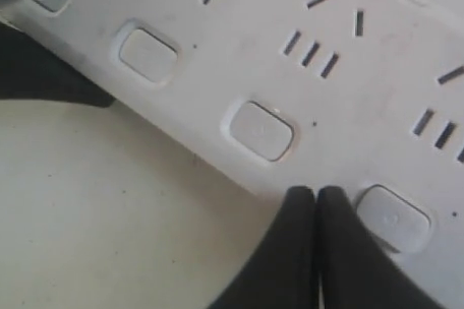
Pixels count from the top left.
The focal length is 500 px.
The power strip @ (293,65) is located 52 mm from the end effector's fingertips.
